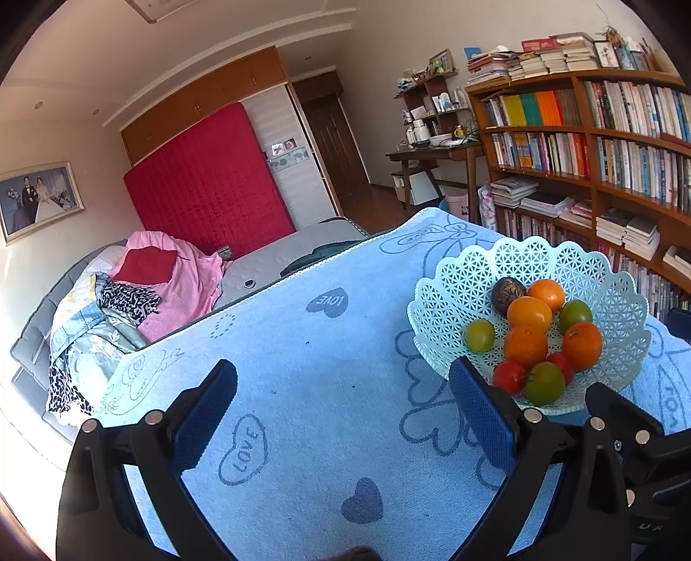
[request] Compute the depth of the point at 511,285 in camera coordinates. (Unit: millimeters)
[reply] About 222 millimeters from the camera.
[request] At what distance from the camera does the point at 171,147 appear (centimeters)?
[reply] About 235.9 centimeters from the camera.
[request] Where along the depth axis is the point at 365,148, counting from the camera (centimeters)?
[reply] About 451.0 centimeters.
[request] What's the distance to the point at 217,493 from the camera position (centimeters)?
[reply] Roughly 16.5 centimeters.
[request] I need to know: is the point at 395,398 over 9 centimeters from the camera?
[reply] yes
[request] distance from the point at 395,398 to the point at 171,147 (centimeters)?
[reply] Best guess: 345.5 centimeters.
